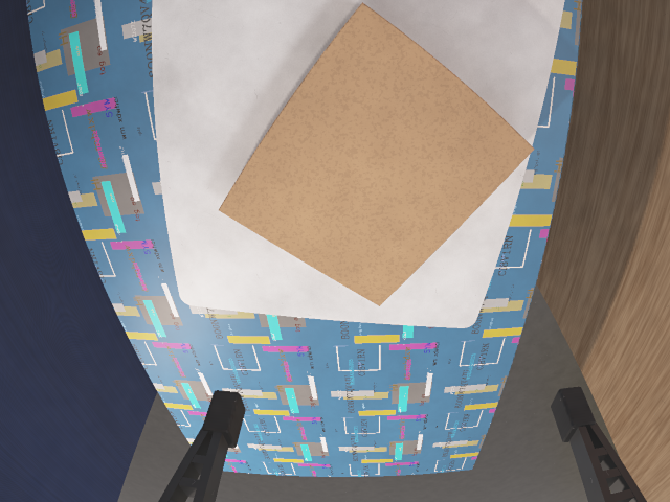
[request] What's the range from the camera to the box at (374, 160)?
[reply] 30 cm
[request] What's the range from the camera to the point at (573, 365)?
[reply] 155 cm
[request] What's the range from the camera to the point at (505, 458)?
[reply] 200 cm
